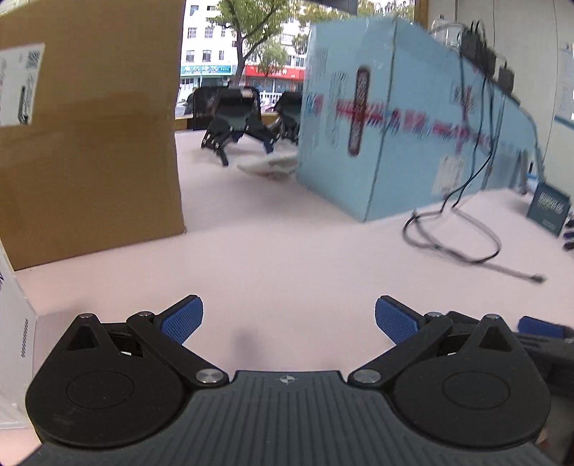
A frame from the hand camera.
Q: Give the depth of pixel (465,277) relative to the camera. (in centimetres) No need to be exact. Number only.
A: 26
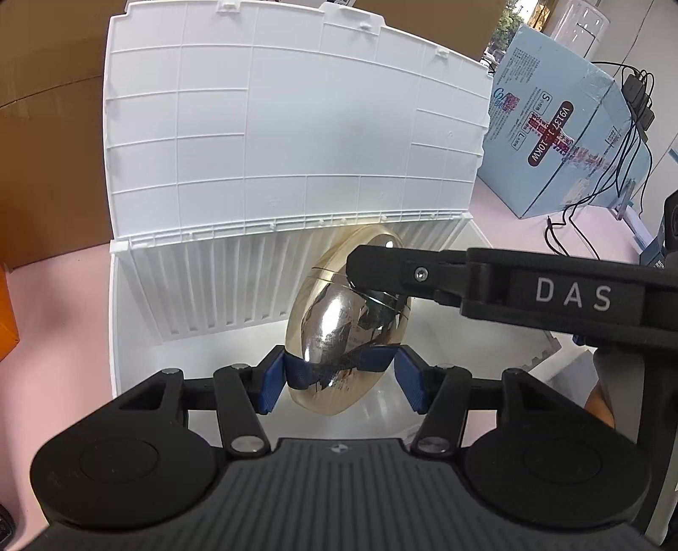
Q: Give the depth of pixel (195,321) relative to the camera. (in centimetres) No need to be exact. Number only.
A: 18
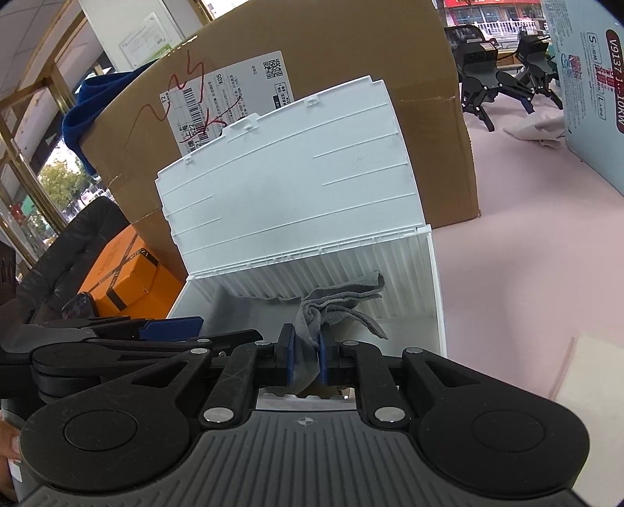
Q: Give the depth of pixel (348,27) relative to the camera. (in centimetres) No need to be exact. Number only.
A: 17
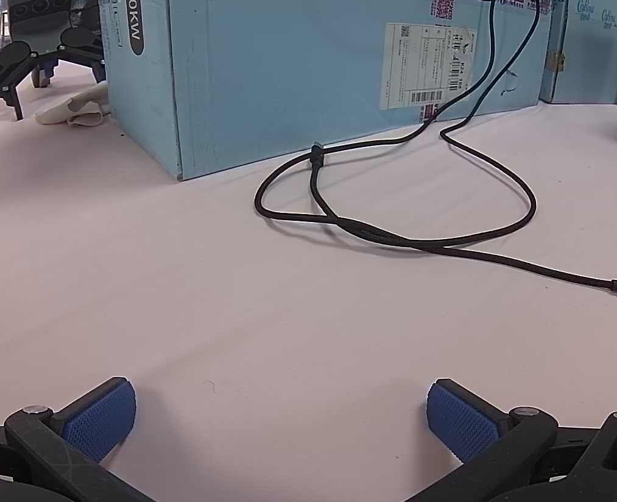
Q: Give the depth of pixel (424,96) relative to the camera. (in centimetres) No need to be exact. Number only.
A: 38
